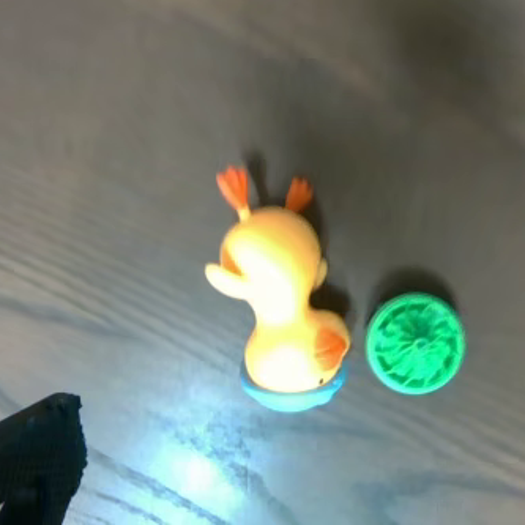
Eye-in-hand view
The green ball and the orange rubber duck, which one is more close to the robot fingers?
orange rubber duck
